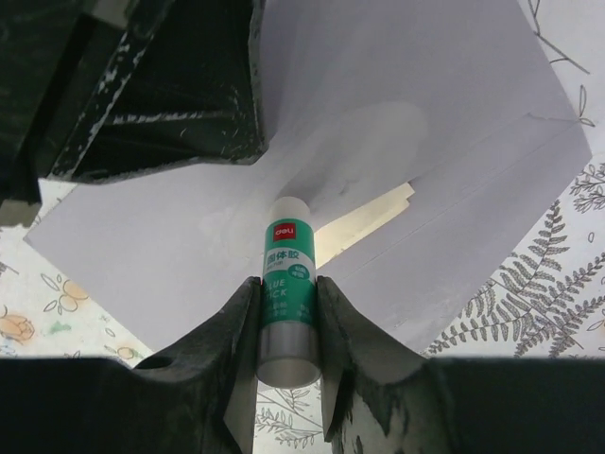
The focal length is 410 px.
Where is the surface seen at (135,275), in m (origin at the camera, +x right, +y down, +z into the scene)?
(-0.080, 0.023, 0.194)

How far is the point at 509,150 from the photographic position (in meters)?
0.172

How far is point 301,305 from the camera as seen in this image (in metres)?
0.128

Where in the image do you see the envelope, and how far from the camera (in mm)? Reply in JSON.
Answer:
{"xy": [454, 104], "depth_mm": 164}

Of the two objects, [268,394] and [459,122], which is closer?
[459,122]

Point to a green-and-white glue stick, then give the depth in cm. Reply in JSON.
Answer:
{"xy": [288, 260], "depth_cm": 14.1}

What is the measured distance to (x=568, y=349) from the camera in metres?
0.213

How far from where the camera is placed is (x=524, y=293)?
7.85 inches

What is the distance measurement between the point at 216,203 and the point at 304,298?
0.070 metres

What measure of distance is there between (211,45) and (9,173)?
0.055 meters

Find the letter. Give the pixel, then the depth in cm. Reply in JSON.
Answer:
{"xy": [364, 219], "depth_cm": 18.3}

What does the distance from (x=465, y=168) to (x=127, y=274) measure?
16.1cm

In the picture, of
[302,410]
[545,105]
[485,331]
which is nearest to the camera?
[545,105]

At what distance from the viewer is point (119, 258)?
0.623ft

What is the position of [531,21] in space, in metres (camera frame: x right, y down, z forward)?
(0.085, -0.076, 0.153)

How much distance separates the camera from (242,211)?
181 mm

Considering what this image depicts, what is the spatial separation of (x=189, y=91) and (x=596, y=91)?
156mm

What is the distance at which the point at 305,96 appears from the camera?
16.2 cm

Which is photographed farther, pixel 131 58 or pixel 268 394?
pixel 268 394

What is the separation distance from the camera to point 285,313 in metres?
0.125
